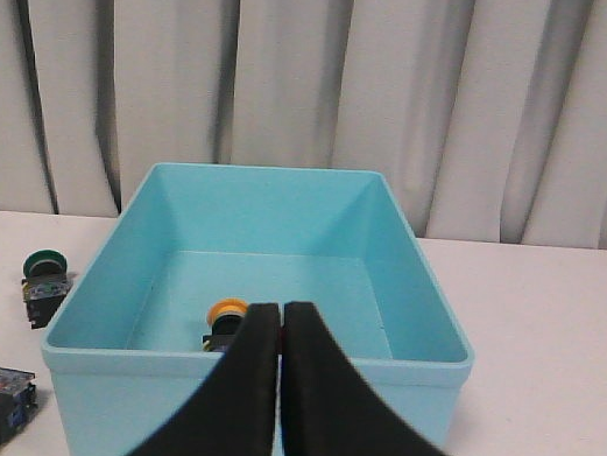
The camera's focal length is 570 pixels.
**What distance is point [25, 188] from the camera at?**
66.8 cm.

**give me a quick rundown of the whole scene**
A light blue open-topped bin sits on a pale table in front of a light grey curtain, with a black item with an orange round top inside it. To the left of the bin are a black item with a dark green round top and another dark object cut off by the frame edge. The dark gripper fingers reach in from the bottom of the view.

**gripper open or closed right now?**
The gripper looks closed, with its dark fingers together.

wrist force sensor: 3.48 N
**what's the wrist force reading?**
The wrist force sensor reads 3.48 N.

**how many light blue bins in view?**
There is one light blue bin.

**please estimate depth for the boxed yellow button at pixel [223, 322]**
45.0 cm.

